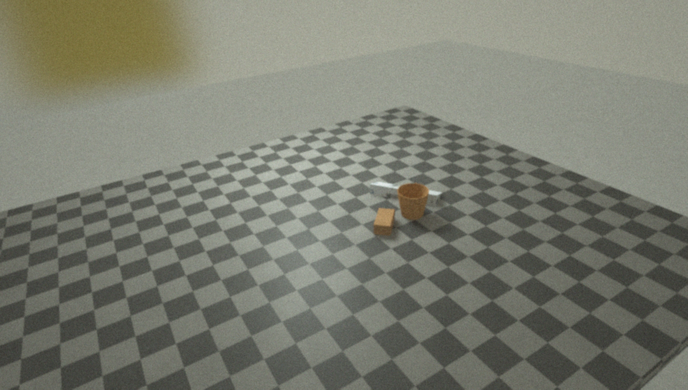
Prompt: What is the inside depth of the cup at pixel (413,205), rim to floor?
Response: 0.054 m

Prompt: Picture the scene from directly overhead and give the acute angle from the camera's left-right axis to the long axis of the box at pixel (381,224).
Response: 76°

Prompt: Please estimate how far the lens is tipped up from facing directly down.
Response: 60°

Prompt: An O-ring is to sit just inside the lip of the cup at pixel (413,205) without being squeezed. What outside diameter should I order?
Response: 0.061 m

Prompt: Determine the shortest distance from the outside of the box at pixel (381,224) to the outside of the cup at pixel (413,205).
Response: 0.014 m

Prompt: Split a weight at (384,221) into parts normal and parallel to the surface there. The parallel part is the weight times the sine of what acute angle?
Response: 1°

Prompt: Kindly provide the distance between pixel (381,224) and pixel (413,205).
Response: 0.078 m

